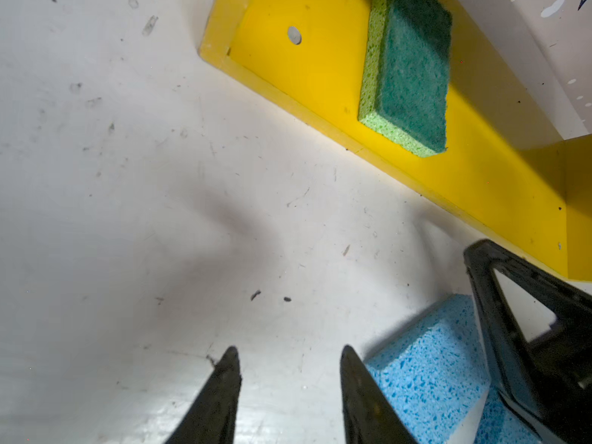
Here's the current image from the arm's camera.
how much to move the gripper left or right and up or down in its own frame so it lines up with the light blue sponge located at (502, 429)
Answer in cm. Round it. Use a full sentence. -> To line the gripper up with the light blue sponge located at (502, 429) in its own frame, it should move 19 cm right and 17 cm down.
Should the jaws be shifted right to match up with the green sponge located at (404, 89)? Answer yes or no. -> yes
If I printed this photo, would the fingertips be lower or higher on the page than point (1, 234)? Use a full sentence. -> The fingertips are lower in the photo.
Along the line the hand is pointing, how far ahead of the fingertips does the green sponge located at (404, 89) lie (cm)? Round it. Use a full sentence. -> The axial distance from the jaws to the green sponge located at (404, 89) is 12 cm.
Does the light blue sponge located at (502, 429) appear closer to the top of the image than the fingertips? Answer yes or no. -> No.
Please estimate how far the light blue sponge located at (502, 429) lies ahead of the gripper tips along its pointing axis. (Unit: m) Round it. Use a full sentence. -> Measured along the approach axis, the fingertips are short of the light blue sponge located at (502, 429) by 0.05 m.
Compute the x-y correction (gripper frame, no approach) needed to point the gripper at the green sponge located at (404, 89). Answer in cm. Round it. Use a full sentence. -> In the tool frame, pointing the fingers straight at the green sponge located at (404, 89) calls for a shift of 8 cm right and 8 cm up.
